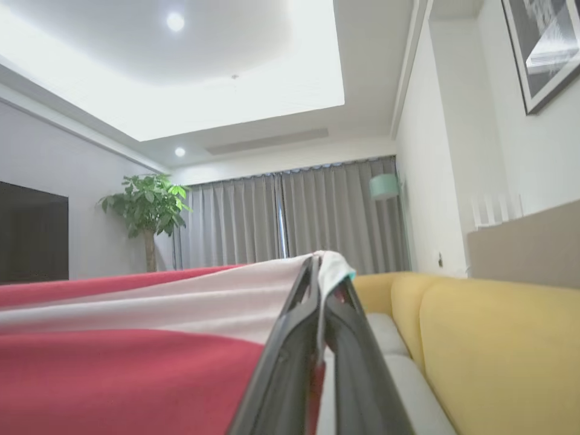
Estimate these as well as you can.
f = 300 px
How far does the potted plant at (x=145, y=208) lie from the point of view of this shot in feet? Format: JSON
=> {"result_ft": 10.4}
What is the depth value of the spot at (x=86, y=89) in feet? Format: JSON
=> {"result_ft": 8.4}
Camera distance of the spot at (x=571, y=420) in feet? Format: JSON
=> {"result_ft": 1.0}
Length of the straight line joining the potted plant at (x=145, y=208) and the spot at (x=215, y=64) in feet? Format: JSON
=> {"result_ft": 5.2}
